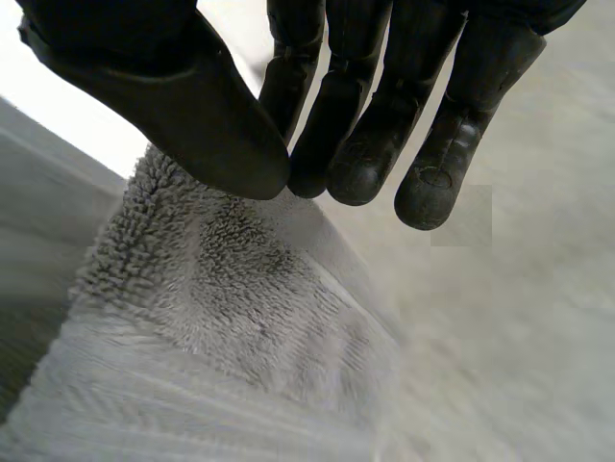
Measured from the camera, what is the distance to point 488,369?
1.710ft

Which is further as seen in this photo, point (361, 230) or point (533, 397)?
point (361, 230)

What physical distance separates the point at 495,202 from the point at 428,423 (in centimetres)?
33.8

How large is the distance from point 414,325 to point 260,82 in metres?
0.607

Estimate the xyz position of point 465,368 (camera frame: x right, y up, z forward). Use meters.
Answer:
(0.229, -0.199, 0.534)

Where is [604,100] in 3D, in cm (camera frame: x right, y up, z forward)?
(43.2, 18.3, 53.8)

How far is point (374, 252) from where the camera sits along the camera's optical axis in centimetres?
63.3

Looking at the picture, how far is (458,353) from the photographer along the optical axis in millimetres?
543

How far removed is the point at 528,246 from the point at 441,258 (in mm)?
120

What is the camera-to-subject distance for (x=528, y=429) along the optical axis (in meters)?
0.486

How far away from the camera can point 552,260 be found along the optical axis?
20.44 inches

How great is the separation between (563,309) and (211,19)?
74.6 centimetres

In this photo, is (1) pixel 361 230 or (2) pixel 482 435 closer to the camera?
(2) pixel 482 435

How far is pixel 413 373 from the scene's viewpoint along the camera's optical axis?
562 mm

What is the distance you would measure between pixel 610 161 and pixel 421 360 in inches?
15.12

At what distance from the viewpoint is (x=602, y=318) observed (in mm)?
481

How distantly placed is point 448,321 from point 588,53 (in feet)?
1.492

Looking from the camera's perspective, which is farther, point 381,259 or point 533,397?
point 381,259

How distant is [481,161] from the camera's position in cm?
59.2

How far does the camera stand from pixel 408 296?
1.942 ft

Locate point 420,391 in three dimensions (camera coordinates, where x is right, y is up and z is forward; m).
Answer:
(0.171, -0.239, 0.552)
